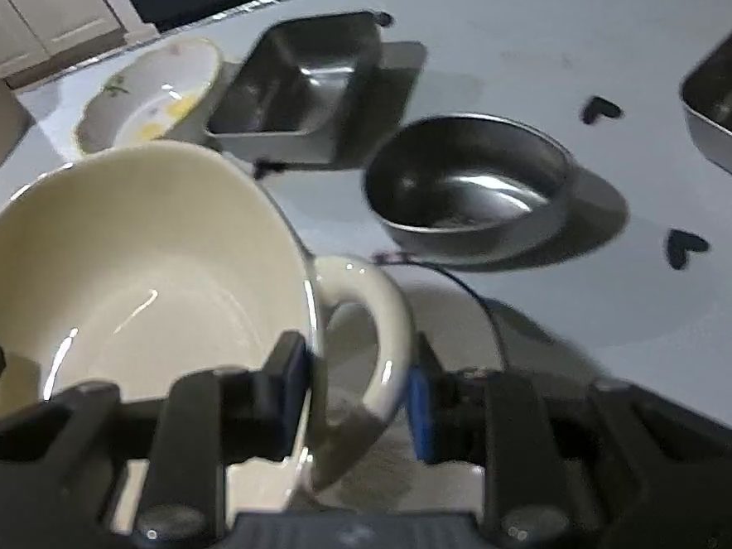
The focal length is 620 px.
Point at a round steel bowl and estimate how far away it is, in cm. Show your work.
Position in the image: (467, 180)
Opposite edges: (448, 265), (486, 115)
Size in the image = √((486 − 448)² + (265 − 115)²) = 155 px
Physical size ≈ 8.7 cm
Depth = focal length × physical size ÷ size in the image = 620 × 8.7 ÷ 155 = 34.8 cm
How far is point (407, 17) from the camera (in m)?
0.517
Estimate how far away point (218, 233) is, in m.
0.199
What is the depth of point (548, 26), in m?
0.442
